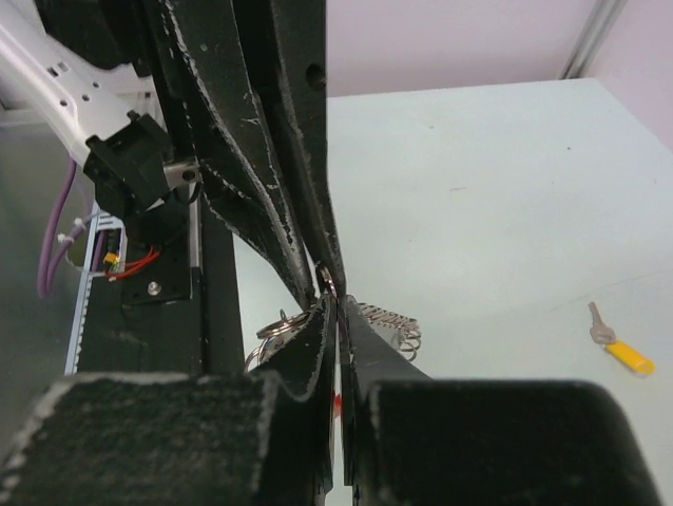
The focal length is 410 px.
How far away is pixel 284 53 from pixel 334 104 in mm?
562

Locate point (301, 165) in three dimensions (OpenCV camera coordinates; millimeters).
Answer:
(-13, -32, 149)

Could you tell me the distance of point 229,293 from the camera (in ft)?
1.511

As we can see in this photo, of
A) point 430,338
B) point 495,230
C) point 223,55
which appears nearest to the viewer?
point 223,55

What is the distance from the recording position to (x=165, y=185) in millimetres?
403

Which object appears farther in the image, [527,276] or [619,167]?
[619,167]

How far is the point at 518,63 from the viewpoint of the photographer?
2.520ft

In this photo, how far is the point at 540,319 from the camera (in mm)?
454

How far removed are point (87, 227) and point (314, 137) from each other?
0.466 m

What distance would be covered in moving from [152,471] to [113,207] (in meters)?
0.425

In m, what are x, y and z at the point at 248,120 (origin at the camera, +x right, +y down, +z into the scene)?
(-0.030, -0.044, 0.139)

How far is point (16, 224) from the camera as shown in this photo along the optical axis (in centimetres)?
49.9

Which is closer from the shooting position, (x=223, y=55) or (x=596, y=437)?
(x=596, y=437)

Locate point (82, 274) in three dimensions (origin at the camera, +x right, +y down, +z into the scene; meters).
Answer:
(-0.285, 0.024, 0.463)

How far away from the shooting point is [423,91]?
2.329 feet

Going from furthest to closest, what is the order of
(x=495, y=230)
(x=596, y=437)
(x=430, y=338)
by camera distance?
(x=495, y=230) → (x=430, y=338) → (x=596, y=437)

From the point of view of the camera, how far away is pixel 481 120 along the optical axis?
0.667 metres

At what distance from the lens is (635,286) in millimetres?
486

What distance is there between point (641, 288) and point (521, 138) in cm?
28.4

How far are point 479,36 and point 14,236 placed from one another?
2.483 ft

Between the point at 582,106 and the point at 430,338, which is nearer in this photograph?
the point at 430,338

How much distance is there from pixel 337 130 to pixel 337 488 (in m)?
0.589

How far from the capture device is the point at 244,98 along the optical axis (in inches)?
5.44
